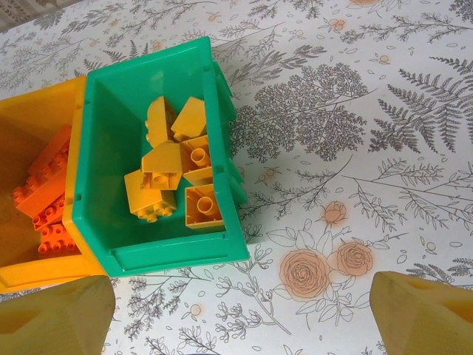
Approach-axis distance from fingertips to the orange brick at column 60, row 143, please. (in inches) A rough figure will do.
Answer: 9 in or so.
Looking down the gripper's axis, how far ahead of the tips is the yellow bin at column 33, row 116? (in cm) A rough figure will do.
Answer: Roughly 22 cm.
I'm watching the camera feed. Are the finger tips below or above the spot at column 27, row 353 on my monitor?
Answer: In the camera image, the finger tips are above the spot at column 27, row 353.
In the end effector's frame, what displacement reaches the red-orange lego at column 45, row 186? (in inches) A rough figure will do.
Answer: Shift 7 in to the left, 2 in down and 7 in forward.
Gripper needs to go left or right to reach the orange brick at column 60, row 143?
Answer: Left, that's it.
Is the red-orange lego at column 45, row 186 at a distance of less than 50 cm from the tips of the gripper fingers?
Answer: Yes.
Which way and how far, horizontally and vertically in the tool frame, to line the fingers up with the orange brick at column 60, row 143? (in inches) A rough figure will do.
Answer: The in-plane displacement from the gripper axis to the orange brick at column 60, row 143 amounts to 7 in to the left and 1 in down.
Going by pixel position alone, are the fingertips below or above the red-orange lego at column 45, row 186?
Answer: In the 2D image, the fingertips are below the red-orange lego at column 45, row 186.
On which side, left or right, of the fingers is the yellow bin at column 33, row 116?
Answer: Confirmed: left.
